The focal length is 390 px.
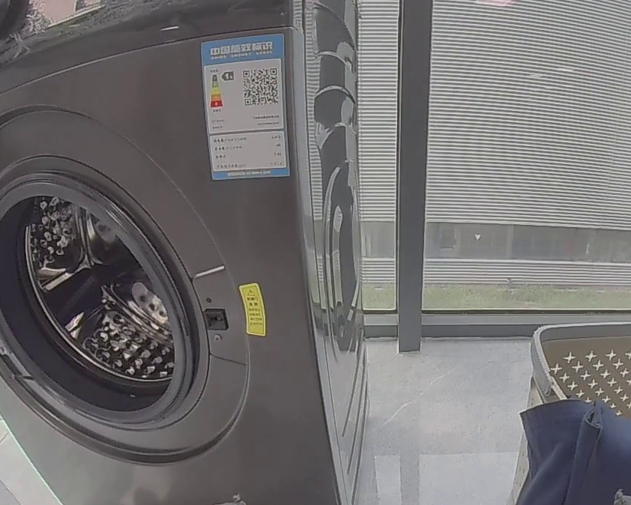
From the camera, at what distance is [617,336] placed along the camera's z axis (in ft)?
1.610

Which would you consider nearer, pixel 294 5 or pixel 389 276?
pixel 294 5

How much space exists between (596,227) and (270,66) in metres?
1.153

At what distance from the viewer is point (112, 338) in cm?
60.7

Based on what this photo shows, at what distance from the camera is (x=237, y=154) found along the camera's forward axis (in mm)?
328

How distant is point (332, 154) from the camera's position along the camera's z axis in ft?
1.453

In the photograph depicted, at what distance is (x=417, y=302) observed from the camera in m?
1.043

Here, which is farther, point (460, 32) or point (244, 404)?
point (460, 32)

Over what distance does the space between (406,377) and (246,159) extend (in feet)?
2.747

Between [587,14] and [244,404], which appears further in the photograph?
[587,14]

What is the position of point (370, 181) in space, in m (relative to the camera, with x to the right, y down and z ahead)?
(0.147, -0.198, 1.079)

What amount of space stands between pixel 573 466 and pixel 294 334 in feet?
1.039

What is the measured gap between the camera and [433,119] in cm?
102.8

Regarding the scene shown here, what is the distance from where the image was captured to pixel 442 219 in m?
1.116

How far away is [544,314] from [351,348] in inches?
33.81

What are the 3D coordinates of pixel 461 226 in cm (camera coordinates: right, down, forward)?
(42.9, -8.5, 111.1)

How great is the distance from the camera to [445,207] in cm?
110.3
